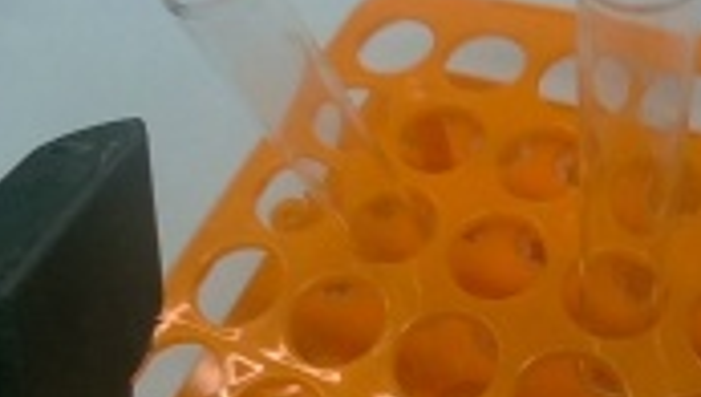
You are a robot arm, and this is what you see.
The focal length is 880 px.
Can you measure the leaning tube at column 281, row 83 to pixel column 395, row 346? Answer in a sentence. The leaning tube at column 281, row 83 and pixel column 395, row 346 sit about 5.2 cm from each other.
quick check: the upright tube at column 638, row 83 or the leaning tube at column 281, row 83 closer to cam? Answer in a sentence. Between the upright tube at column 638, row 83 and the leaning tube at column 281, row 83, the one closer to the camera is the upright tube.
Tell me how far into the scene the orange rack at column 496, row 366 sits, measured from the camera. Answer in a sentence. From the viewpoint of this photo, the orange rack at column 496, row 366 is 14.9 cm away.
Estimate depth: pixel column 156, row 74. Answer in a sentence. The camera is separated from pixel column 156, row 74 by 29.3 cm.
